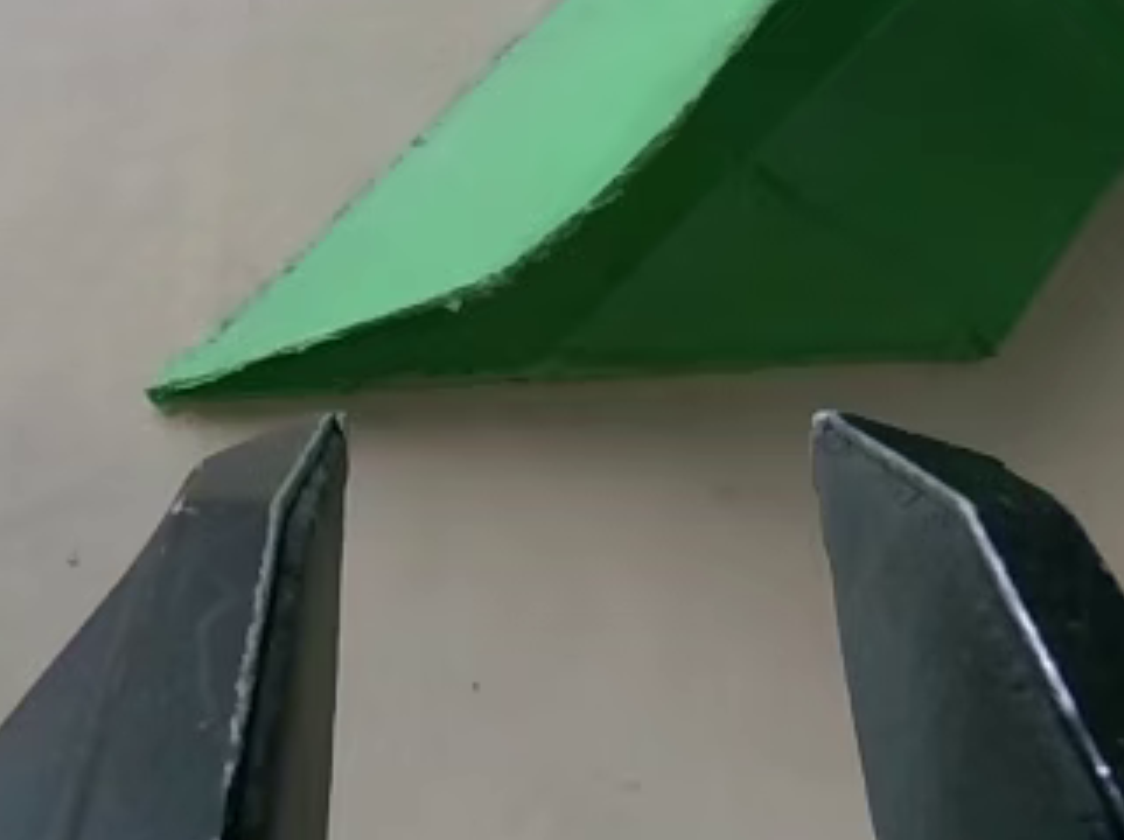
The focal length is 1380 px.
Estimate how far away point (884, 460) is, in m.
0.09
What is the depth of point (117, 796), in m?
0.06
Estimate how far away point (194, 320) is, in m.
0.16
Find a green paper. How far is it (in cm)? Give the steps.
Position in the image: (817, 127)
Endpoints: (567, 1), (902, 355)
Apparent span = sqrt((902 - 567)^2 + (355 - 1)^2) = 487 px
Real span ≈ 6.4 cm
Distance = focal length * real span / apparent span = 1380 * 6.4 / 487 = 18.1 cm
